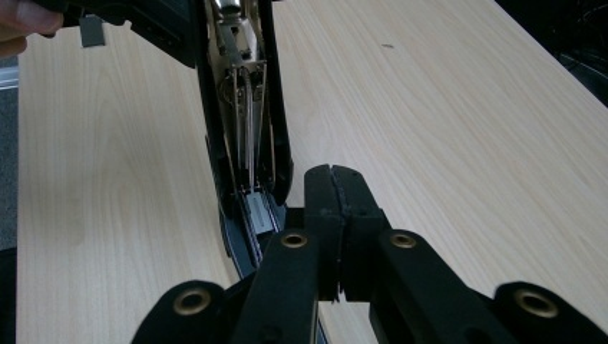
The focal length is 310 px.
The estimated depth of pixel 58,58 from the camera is 307 mm.
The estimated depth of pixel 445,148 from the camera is 310 mm.
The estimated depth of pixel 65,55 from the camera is 309 mm.
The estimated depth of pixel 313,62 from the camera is 347 mm.
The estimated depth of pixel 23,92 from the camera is 282 mm.
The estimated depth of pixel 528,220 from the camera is 281 mm.
